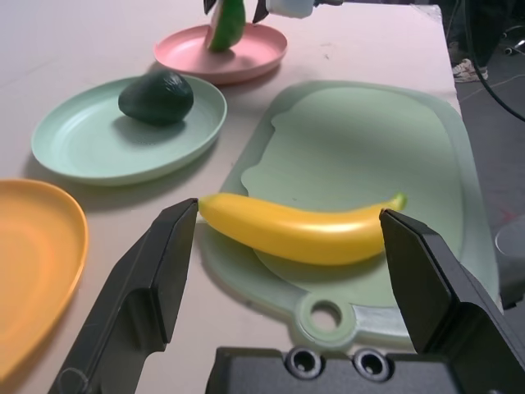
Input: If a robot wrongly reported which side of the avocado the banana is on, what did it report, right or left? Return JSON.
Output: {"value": "left"}
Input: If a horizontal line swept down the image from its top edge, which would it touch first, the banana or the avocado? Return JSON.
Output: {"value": "the avocado"}
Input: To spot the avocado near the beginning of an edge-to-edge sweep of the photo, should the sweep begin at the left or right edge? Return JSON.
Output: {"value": "left"}
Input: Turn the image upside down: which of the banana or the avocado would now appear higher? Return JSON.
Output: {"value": "the banana"}
